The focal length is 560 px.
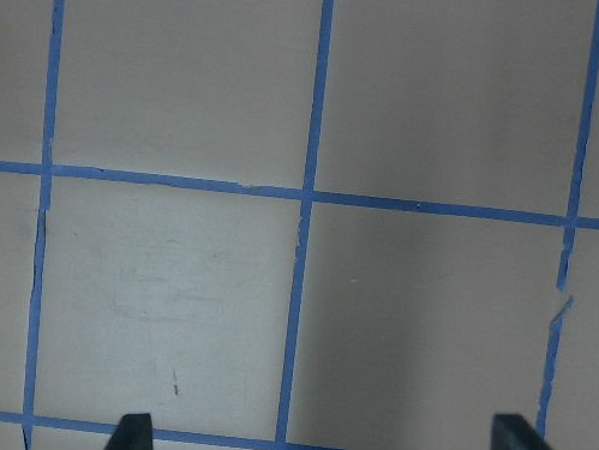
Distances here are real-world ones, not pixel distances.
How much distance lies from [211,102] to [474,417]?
0.380 meters

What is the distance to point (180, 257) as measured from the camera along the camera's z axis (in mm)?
510

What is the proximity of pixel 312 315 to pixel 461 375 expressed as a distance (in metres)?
0.151

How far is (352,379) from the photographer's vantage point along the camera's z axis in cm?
52.9

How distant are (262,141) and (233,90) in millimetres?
50

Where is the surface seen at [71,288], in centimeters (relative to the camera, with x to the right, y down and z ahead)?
(-21.1, 5.9, 51.3)

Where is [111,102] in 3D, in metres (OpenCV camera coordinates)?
(-0.166, -0.108, 0.490)

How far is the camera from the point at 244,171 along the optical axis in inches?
19.70

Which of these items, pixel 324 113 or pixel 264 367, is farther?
pixel 264 367

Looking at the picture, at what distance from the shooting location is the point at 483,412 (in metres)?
0.536

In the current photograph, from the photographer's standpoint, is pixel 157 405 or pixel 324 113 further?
pixel 157 405

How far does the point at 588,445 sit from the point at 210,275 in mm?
394

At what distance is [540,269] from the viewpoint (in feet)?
1.697

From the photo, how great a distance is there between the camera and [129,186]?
50.1 cm

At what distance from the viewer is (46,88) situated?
0.487 meters

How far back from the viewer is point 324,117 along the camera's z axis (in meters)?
0.495

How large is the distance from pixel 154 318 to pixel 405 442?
0.869 feet

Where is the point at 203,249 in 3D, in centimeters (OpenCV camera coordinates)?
(-8.8, 2.2, 51.0)

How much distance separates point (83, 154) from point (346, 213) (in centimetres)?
24.1

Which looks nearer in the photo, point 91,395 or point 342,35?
point 342,35

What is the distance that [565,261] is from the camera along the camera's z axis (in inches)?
20.33
